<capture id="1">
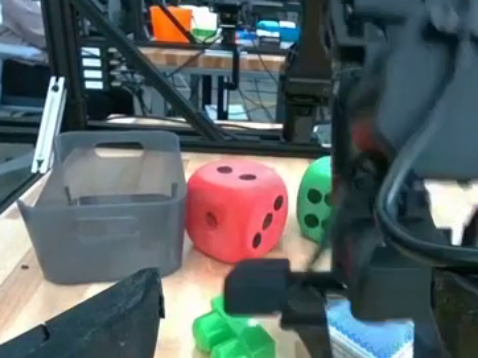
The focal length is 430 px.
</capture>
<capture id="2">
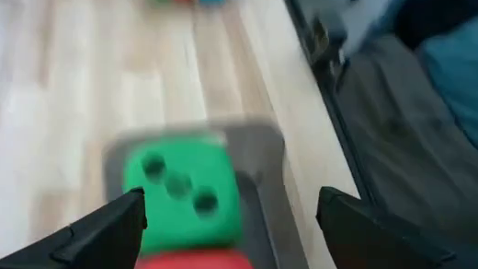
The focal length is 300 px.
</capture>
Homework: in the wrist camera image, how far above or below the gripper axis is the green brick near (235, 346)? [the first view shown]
Relative to where the jaws point in the wrist view, the green brick near (235, 346) is 13.1 centimetres down.
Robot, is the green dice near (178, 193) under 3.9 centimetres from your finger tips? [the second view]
No
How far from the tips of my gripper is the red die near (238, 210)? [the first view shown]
Straight-line range from the fingertips to the red die near (238, 210): 28.9 centimetres.
